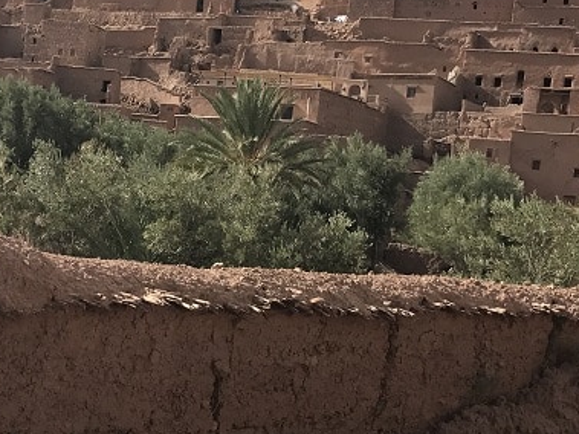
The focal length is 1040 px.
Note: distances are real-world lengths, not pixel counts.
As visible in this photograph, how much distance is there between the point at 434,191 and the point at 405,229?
43.7 inches

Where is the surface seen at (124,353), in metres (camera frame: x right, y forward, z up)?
(-0.82, 5.14, -0.69)

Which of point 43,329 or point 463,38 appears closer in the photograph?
point 43,329

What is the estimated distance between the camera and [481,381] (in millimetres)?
6846

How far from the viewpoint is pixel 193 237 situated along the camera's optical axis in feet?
47.0

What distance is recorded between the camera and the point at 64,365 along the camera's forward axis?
4.88 m

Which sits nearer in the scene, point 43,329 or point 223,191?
point 43,329

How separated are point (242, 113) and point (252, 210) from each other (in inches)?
239

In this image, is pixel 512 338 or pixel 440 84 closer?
pixel 512 338

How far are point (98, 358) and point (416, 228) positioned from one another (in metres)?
17.8

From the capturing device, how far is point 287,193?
63.0 ft

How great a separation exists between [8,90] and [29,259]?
21.8 metres

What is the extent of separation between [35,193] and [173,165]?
14.9ft

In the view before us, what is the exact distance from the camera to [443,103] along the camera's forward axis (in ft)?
103

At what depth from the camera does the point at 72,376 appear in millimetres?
4918

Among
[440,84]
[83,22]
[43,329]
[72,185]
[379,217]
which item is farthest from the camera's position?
[83,22]

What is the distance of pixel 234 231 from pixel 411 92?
17.7 metres

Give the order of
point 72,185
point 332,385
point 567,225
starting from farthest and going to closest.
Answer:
point 567,225 → point 72,185 → point 332,385

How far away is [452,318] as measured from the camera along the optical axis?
6.64 m

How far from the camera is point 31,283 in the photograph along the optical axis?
4.70 meters

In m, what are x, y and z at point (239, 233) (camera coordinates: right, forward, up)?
(-0.70, 14.45, -0.22)

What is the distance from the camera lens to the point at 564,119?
93.4ft

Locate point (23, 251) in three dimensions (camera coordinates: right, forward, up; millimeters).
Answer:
(-1271, 4864, -163)
